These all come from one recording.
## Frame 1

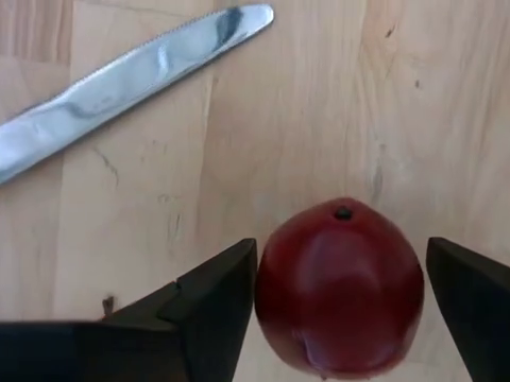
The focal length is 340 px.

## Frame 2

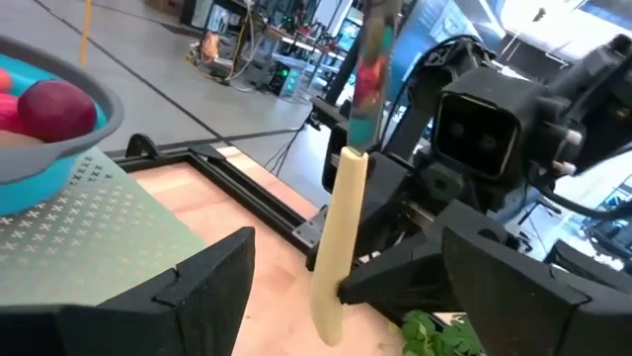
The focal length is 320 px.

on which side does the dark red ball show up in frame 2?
left
